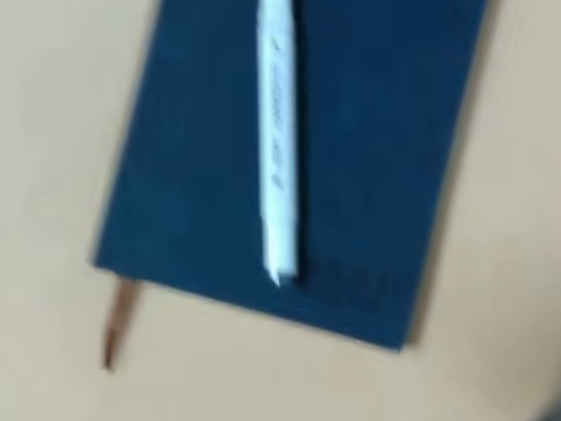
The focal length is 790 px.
How far apart are the spot at 480,294 and the spot at 320,396 in real space, point to point?
A. 9 centimetres B. 5 centimetres C. 3 centimetres
-> A
Could you estimate how far the spot at 513,156 is from the camera?
A. 37 centimetres B. 68 centimetres C. 125 centimetres
-> A
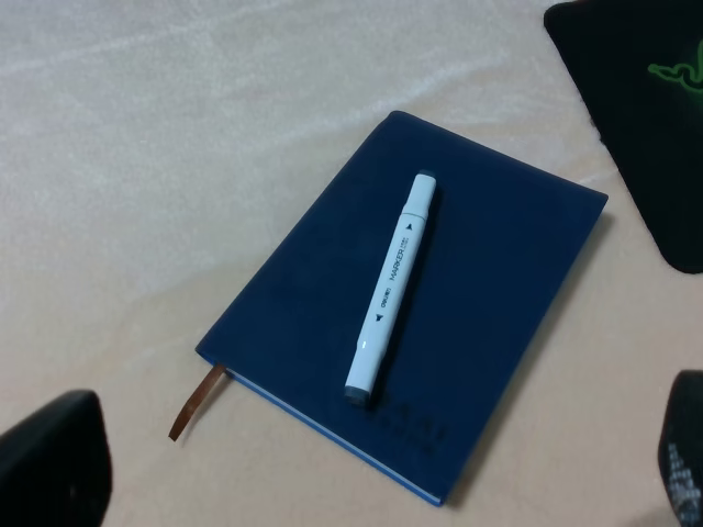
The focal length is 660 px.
How far apart are the spot at 422,269 and the spot at 604,169 in real space, point to point?
A. 55 centimetres B. 107 centimetres C. 14 centimetres D. 28 centimetres
-> C
Could you estimate how far the spot at 419,455 is from the camera?
A. 68 centimetres B. 139 centimetres C. 33 centimetres D. 16 centimetres
-> C
